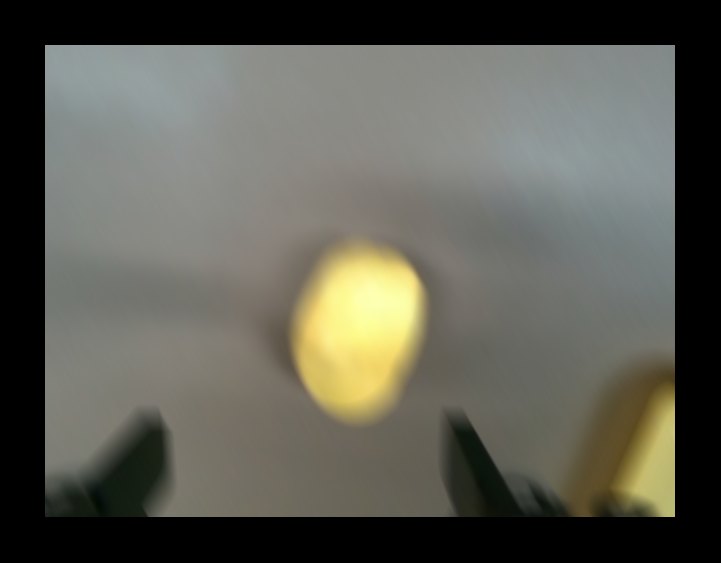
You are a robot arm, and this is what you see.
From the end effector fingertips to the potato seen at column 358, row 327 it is three inches.
